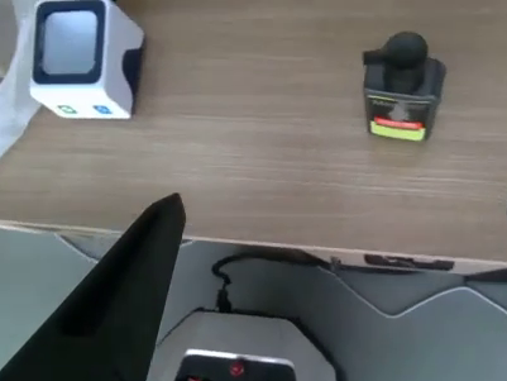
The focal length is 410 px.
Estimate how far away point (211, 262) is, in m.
1.186
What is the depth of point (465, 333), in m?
1.062
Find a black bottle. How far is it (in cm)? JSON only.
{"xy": [403, 86], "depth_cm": 30.8}
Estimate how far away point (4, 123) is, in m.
0.462
